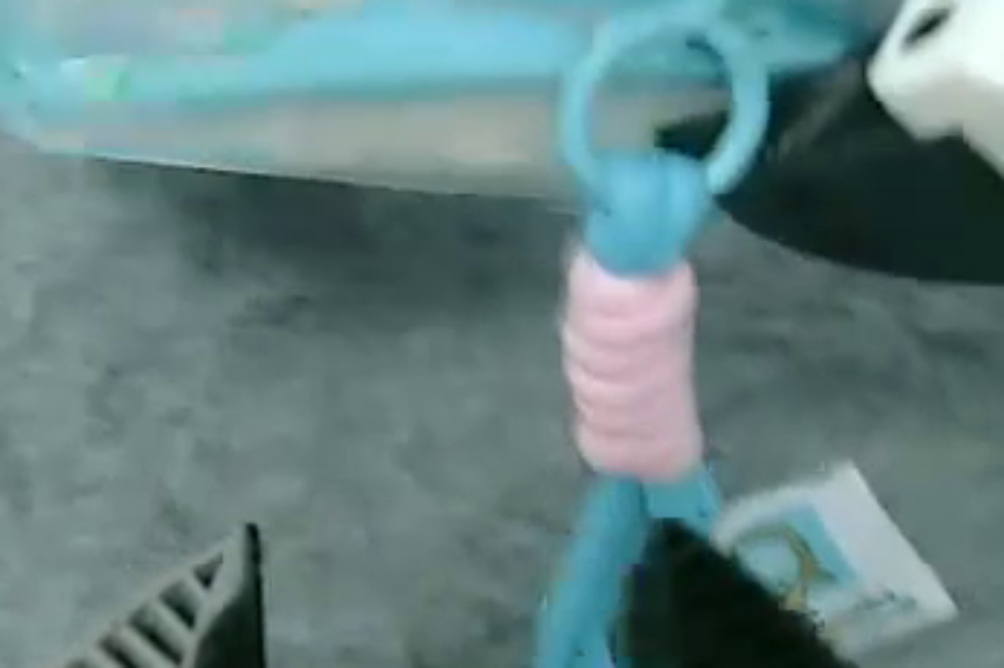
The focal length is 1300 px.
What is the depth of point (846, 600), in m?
0.236
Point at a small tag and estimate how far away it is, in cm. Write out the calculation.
Pixel: (817, 536)
Opposite edges: (774, 490), (888, 640)
Apparent span = sqrt((888 - 774)**2 + (640 - 490)**2) = 188 px
True span ~ 3.5 cm
Depth = focal length * true span / apparent span = 1300 * 3.5 / 188 = 24.2 cm
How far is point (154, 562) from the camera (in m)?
0.264
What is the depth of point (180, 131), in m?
0.159
